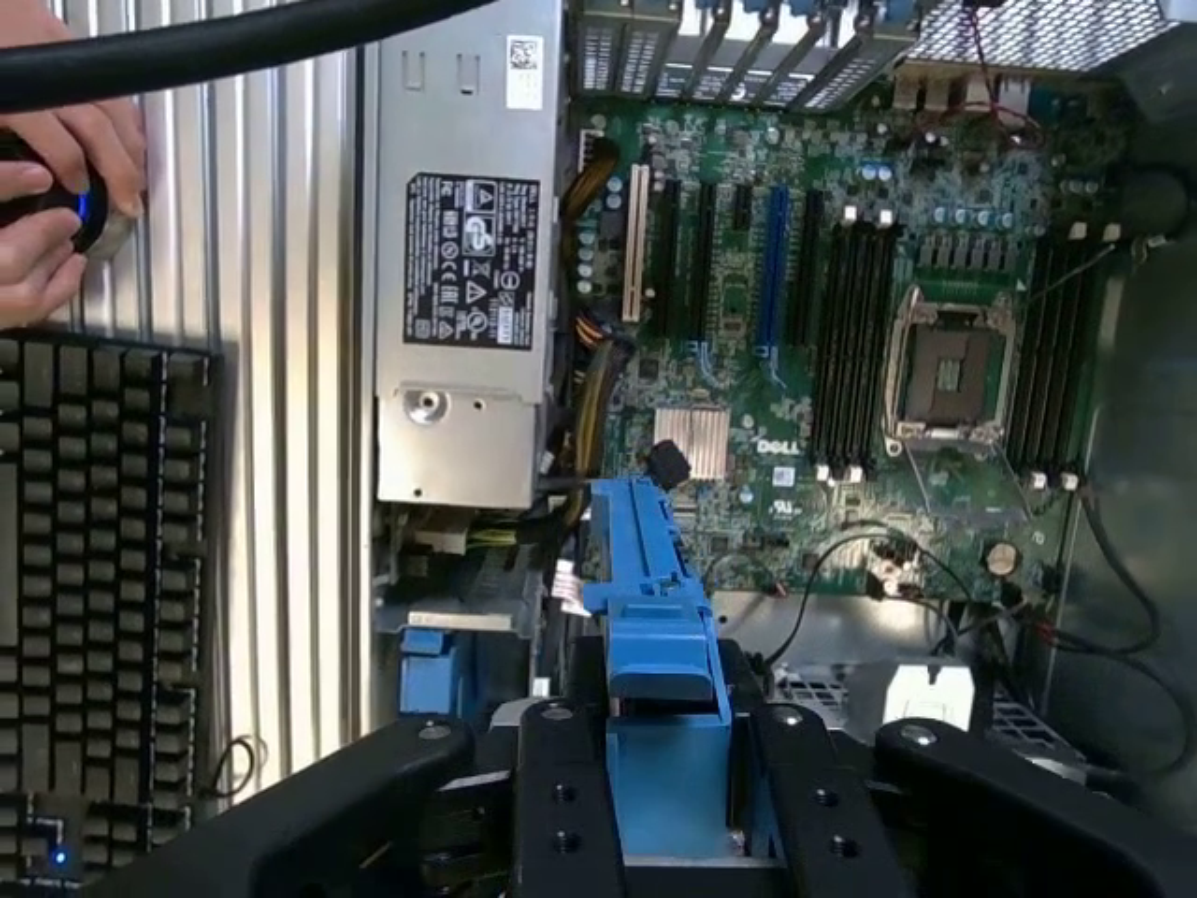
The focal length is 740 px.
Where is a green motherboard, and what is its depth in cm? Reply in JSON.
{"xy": [853, 298], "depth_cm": 43.5}
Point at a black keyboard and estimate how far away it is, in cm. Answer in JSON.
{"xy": [105, 421], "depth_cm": 42.5}
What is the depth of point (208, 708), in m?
0.482
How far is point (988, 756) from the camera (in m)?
0.097
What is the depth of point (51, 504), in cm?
43.6
